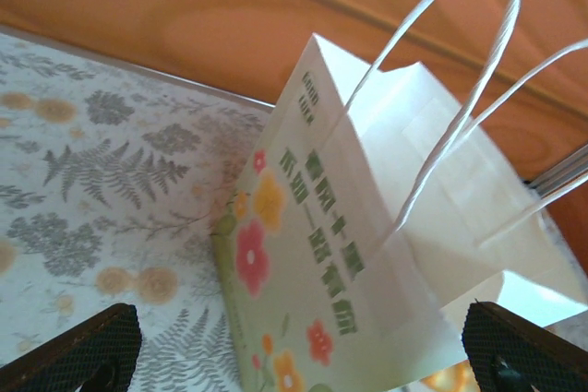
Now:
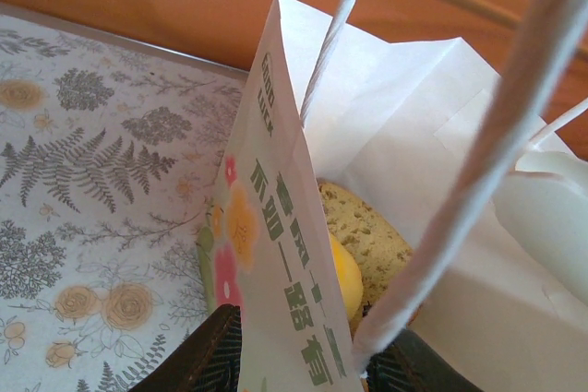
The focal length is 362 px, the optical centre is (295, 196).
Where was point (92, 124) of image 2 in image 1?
[117, 136]
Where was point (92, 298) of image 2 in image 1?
[126, 278]
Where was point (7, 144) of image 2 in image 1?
[48, 151]
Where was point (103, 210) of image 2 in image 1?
[131, 207]
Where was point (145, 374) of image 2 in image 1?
[173, 340]
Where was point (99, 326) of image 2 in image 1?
[133, 300]
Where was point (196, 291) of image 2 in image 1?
[211, 275]
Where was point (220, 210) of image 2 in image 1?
[245, 195]
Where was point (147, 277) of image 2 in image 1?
[170, 262]
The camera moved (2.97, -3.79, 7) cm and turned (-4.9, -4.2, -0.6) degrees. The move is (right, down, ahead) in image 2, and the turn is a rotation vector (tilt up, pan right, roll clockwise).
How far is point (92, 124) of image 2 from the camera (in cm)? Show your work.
In image 1: (117, 136)
Lens distortion: small
With the camera's turn undone = (117, 136) rotated by (4.9, 4.2, 0.6) degrees = (147, 104)
Parallax in x = 147 - 92 = 55 px
Pixels from centre = 147 - 295 = -148 px
Depth = (focal length * move right - pixels from centre * move ahead) / parallax = (362 * 2.97 - (-148) * 7) / 55 = (1075.14 - (-1036)) / 55 = 2111.14 / 55 = 38.4 cm
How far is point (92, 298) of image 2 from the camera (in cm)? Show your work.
In image 1: (126, 278)
Lens distortion: small
With the camera's turn undone = (126, 278) rotated by (4.9, 4.2, 0.6) degrees = (159, 242)
Parallax in x = 159 - 92 = 67 px
Pixels from centre = 159 - 295 = -136 px
Depth = (focal length * move right - pixels from centre * move ahead) / parallax = (362 * 2.97 - (-136) * 7) / 67 = (1075.14 - (-952)) / 67 = 2027.14 / 67 = 30.3 cm
